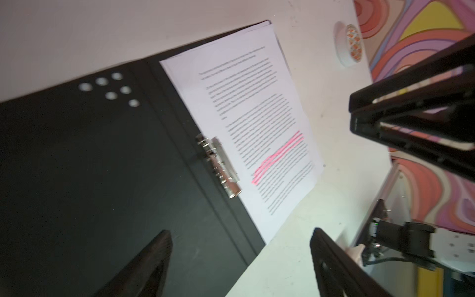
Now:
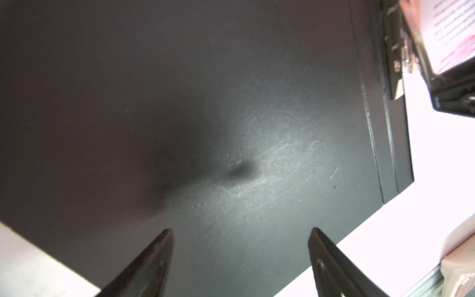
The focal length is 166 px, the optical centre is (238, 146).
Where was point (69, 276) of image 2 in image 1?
out of view
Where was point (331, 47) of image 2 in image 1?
[182, 174]
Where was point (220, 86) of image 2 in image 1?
[105, 214]
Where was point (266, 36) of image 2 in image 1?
[136, 179]
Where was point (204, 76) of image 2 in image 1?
[92, 211]
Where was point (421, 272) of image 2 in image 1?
out of view
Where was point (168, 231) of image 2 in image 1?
on the gripper
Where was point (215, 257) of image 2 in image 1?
out of view
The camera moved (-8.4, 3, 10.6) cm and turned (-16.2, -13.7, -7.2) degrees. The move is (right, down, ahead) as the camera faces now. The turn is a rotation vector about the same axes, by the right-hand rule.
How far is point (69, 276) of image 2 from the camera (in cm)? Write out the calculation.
Match in image 1: out of view, so can't triangulate
Depth ≈ 10.3 cm
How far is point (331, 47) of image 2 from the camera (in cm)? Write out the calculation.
Match in image 1: (182, 174)
Lens distortion: small, but non-square pixels can throw off triangulation
Depth ≈ 11.7 cm
